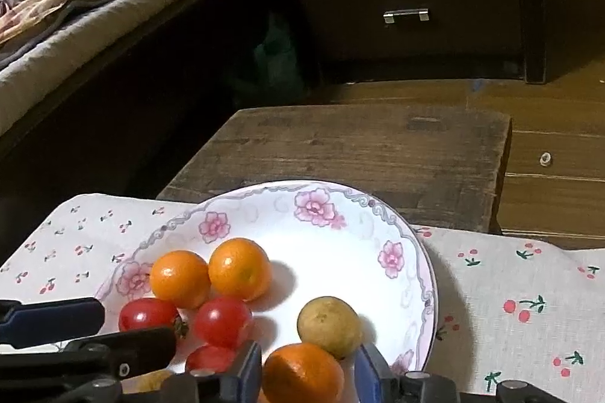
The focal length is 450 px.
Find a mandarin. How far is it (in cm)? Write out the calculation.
Location: (179, 275)
Opposite edges: (180, 250), (180, 308)
Apparent size = 308 - 250 = 58 px
True size ≈ 3.2 cm
Distance = focal length × true size / apparent size = 450 × 3.2 / 58 = 24.8 cm
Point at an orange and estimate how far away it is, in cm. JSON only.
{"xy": [303, 383], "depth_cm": 16.8}
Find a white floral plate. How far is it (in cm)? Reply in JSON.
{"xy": [330, 239], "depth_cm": 24.5}
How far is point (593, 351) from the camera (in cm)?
16.4
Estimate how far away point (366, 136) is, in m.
0.359
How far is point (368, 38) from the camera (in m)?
0.878
